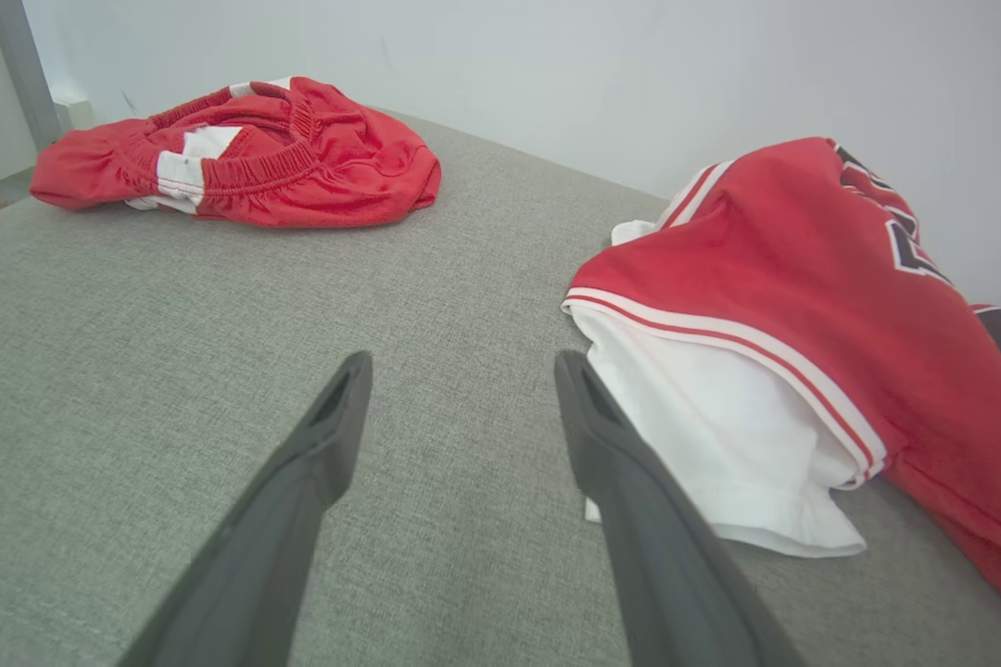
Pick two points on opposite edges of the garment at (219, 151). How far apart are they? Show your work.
Actual size ≈ 23.1 cm
Edges: (43, 151), (431, 151)
Size in the image = 431 − 43 = 388 px
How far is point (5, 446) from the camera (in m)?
0.16
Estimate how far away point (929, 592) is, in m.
0.18
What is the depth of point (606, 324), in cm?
22.9
